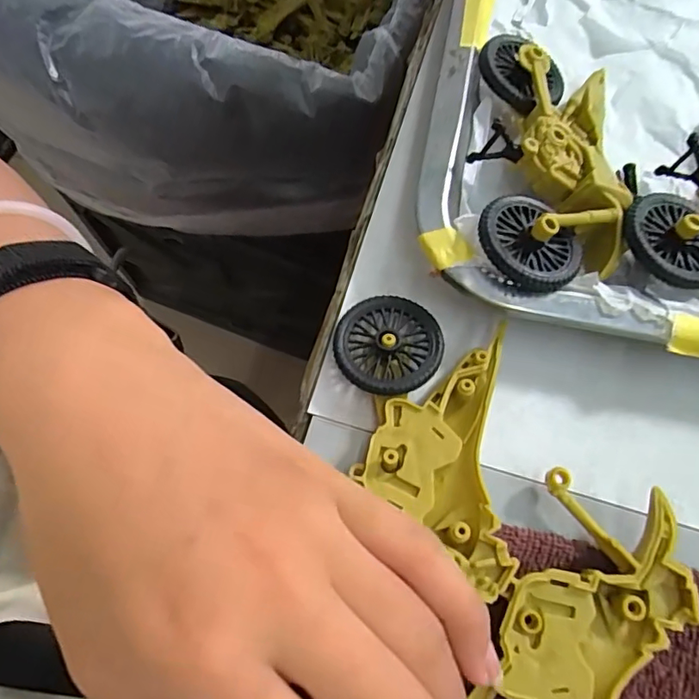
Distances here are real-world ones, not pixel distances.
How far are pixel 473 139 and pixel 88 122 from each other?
0.334 m

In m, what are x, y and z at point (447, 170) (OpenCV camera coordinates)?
(0.036, -0.067, 0.199)

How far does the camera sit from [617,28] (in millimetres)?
256

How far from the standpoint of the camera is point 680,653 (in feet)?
0.538

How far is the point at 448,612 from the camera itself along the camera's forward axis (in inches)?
5.24

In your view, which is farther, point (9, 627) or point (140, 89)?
point (140, 89)

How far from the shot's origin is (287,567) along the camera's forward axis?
0.376 ft

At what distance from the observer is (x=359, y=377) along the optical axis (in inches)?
7.22

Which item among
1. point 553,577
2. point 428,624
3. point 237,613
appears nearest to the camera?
point 237,613

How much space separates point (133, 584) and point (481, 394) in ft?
0.395

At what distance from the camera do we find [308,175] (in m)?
0.440

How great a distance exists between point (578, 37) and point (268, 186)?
0.889ft

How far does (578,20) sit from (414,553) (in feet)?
0.853

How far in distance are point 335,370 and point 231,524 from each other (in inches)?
3.41

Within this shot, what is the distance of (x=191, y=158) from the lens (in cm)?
43.0

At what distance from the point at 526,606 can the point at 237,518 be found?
3.77 inches

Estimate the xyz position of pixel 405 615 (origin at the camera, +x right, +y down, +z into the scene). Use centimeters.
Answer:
(1.3, 6.2, 12.5)

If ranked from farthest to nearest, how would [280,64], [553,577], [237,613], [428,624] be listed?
1. [280,64]
2. [553,577]
3. [428,624]
4. [237,613]

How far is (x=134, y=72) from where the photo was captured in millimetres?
385

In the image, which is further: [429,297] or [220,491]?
[429,297]

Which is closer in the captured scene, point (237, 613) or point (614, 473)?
point (237, 613)

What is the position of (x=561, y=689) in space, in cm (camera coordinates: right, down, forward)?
(6.0, 9.7, 15.2)

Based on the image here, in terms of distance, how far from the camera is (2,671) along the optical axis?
0.700ft
